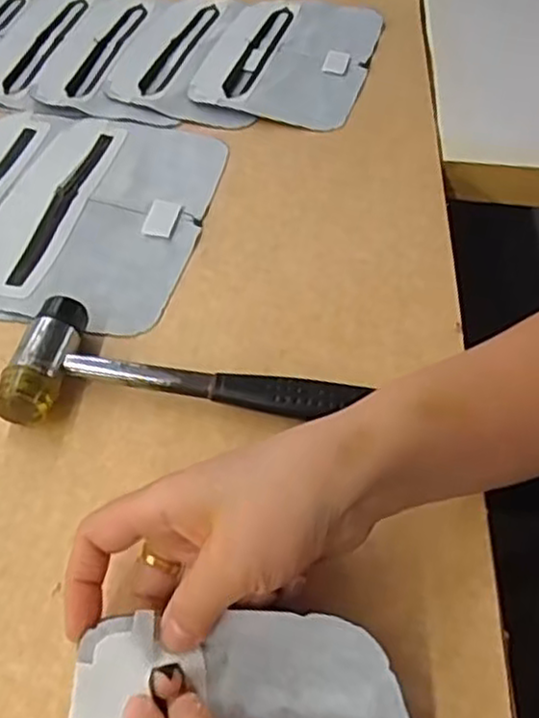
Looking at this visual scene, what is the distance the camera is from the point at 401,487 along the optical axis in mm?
288

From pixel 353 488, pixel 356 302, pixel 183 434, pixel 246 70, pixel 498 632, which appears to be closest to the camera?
pixel 353 488

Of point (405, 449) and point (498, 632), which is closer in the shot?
point (405, 449)

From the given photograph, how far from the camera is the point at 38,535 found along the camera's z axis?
33.4 centimetres

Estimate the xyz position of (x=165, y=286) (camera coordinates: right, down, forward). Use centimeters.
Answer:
(-6.4, -4.5, 42.7)

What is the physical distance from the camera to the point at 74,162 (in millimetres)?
494

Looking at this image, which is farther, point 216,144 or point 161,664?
point 216,144

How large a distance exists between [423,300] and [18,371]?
0.227 m

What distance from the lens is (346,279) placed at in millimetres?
429

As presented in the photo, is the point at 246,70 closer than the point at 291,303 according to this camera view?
No

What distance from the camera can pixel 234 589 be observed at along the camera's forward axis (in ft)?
0.863

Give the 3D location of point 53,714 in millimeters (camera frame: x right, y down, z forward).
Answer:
(-85, 137, 291)

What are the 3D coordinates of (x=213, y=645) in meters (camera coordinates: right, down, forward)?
(-0.023, 0.112, 0.297)

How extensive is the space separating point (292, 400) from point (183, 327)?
3.48 inches

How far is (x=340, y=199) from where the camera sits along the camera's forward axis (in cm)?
48.1

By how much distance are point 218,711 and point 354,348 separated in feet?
0.619

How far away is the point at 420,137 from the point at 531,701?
0.373 m

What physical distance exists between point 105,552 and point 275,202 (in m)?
0.268

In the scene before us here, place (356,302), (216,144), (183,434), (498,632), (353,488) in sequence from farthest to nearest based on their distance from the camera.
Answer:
(216,144)
(356,302)
(183,434)
(498,632)
(353,488)

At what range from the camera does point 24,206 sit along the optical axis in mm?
462

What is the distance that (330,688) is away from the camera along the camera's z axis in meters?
0.276

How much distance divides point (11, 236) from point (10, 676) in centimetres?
25.9

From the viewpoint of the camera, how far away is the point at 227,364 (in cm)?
39.2
